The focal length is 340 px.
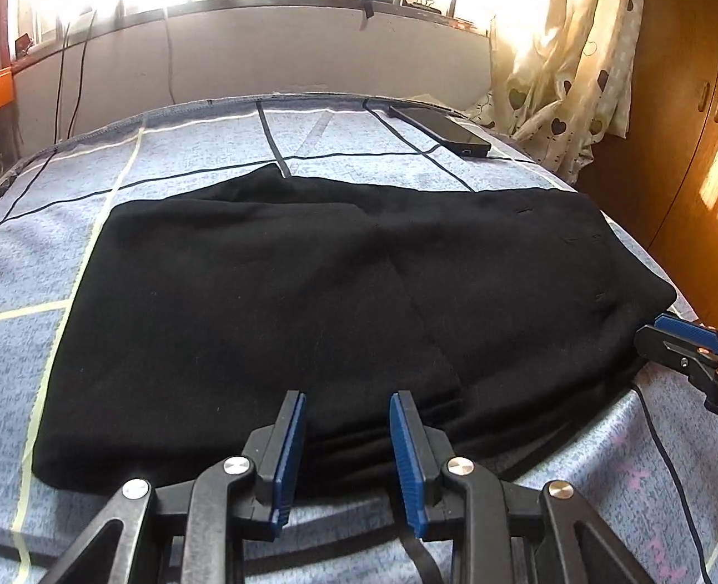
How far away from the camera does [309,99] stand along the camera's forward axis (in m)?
0.441

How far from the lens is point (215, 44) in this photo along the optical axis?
1.575 ft

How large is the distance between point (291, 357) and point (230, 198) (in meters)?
0.141

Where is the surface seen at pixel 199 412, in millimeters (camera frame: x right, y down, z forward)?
(-65, 48, 122)

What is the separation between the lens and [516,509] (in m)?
0.062

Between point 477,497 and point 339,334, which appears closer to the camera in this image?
point 477,497

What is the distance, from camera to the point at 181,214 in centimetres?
19.6

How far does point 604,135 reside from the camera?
2.415 feet

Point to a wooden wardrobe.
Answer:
(712, 96)

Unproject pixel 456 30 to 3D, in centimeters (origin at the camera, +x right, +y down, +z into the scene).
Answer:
(23.2, -60.9, 60.1)

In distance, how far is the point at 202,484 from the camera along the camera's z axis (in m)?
0.064

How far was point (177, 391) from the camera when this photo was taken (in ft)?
0.418

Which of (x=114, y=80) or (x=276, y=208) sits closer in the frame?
(x=276, y=208)

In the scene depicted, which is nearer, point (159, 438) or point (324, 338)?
point (159, 438)

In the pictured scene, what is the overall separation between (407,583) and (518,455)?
0.074 metres

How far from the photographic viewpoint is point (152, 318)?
152 mm

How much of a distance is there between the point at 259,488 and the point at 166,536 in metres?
0.028

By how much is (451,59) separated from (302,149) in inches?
22.73
